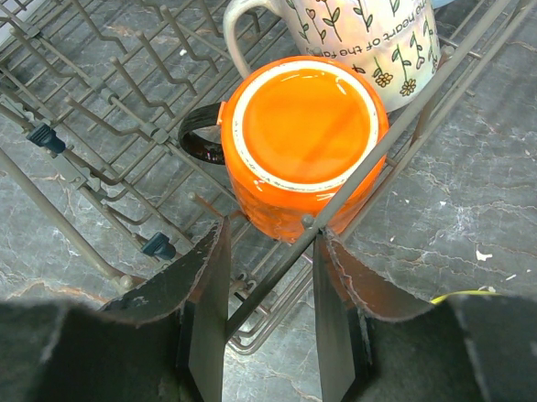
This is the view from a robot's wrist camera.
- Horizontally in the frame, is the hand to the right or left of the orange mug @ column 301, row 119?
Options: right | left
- left
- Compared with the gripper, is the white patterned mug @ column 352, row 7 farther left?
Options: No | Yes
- No
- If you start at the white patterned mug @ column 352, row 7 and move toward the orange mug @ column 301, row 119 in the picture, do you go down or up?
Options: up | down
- down
